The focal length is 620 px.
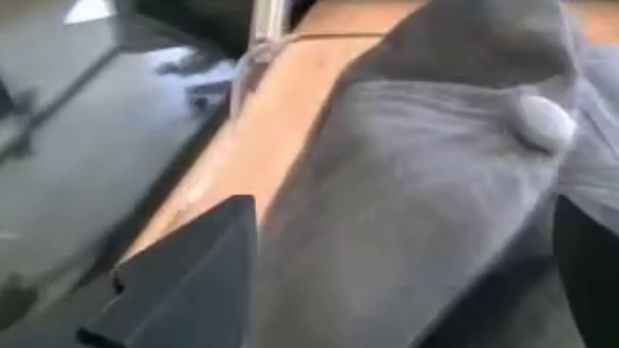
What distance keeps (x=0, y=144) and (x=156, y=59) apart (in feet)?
3.078

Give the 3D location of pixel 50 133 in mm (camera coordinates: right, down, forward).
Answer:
(-846, -139, 2070)

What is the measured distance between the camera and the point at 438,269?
13.5cm

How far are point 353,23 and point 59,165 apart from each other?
1.601 metres

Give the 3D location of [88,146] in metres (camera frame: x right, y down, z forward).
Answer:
(-0.684, -0.091, 1.960)

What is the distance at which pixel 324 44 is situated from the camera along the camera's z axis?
0.518 metres

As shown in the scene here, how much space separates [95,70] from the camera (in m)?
2.330

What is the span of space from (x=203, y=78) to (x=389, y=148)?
183.7 centimetres

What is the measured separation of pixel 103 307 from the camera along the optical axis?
68mm

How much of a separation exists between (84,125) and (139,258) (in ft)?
6.929

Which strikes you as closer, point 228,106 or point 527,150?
point 527,150

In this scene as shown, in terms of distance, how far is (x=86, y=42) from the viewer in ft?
8.305

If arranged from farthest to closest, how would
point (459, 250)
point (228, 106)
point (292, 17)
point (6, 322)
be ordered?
point (292, 17) → point (228, 106) → point (6, 322) → point (459, 250)

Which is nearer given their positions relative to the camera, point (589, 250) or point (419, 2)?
point (589, 250)

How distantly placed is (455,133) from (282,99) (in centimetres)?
32.9

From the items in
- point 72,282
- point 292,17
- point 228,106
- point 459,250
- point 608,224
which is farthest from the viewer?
point 292,17

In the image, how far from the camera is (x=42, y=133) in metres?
2.080

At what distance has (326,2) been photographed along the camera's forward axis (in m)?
0.565

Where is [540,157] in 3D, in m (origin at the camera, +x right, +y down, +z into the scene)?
(0.056, -0.004, 0.145)

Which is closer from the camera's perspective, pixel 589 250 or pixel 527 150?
pixel 589 250

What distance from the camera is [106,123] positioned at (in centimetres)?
203.8

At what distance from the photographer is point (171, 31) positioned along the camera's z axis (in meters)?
1.354

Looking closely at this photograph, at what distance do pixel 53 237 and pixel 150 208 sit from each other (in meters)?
1.390
